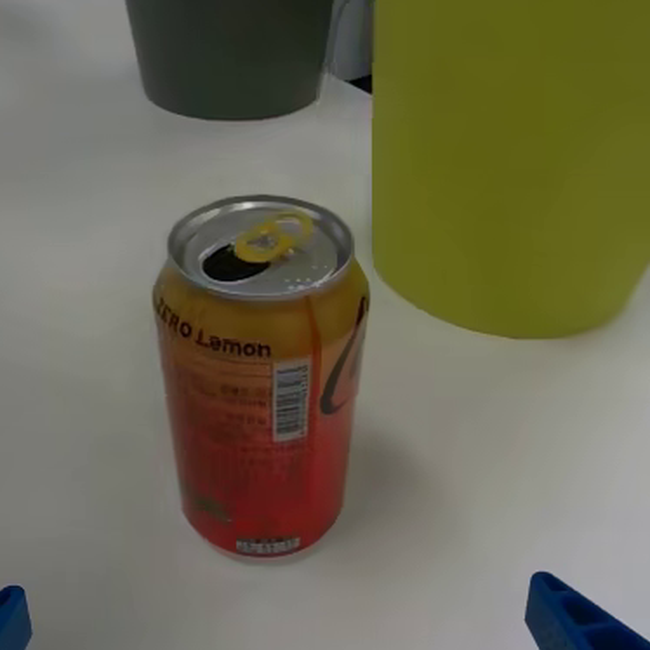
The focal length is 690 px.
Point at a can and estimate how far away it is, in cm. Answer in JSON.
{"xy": [259, 378], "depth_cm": 19.5}
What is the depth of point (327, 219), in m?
0.208
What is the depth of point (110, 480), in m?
0.293
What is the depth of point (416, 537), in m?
0.278
